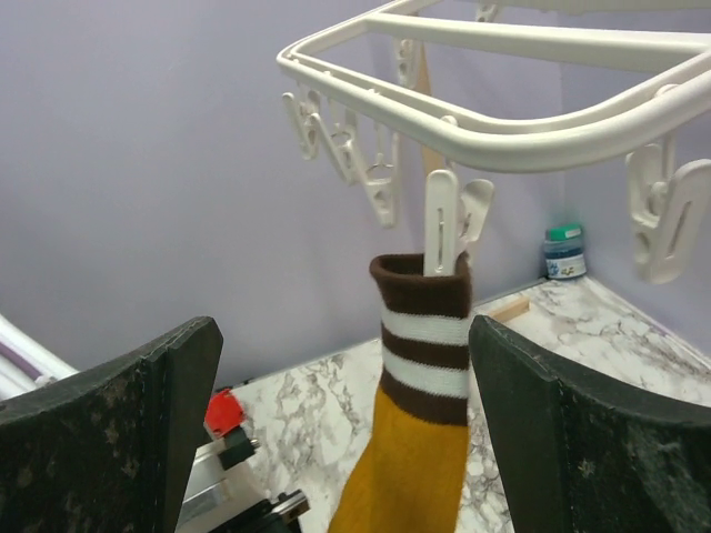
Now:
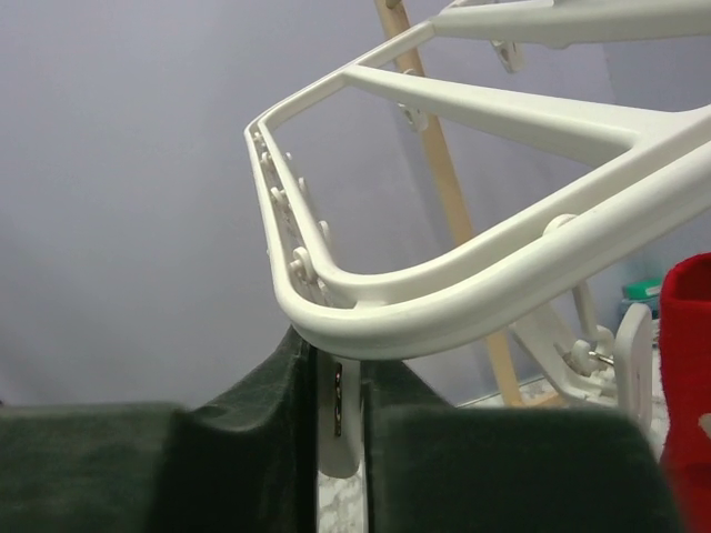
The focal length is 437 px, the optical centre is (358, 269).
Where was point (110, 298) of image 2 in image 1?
[72, 216]
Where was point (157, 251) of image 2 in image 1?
[126, 169]
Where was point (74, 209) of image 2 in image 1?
[34, 116]
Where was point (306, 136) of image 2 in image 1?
hidden
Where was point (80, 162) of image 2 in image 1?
[42, 65]
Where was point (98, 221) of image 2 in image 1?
[61, 132]
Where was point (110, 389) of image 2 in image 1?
[67, 311]
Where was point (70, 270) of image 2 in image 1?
[26, 183]
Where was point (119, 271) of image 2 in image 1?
[83, 188]
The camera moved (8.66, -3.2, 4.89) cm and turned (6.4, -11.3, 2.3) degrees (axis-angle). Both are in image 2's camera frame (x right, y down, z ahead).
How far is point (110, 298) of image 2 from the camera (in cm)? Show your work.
Same point in image 1: (72, 216)
Lens distortion: small
Without the rotation = (72, 216) rotated by (-6.4, 11.3, -2.3) degrees = (183, 277)
Shift in x = 183 - 110 = 73 px
Pixels from centre = 183 - 358 = -175 px
Depth = (focal length · move right - pixels from centre · move ahead) / shift = (437 · 8.66 - (-175) · 4.89) / 73 = (3784.42 - (-855.75)) / 73 = 4640.17 / 73 = 63.6 cm
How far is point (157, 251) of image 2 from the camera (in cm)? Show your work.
Same point in image 1: (126, 169)
Lens distortion: small
Without the rotation = (126, 169) rotated by (-6.4, 11.3, -2.3) degrees = (228, 232)
Shift in x = 228 - 157 = 71 px
Pixels from centre = 228 - 358 = -130 px
Depth = (focal length · move right - pixels from centre · move ahead) / shift = (437 · 8.66 - (-130) · 4.89) / 71 = (3784.42 - (-635.7)) / 71 = 4420.12 / 71 = 62.3 cm
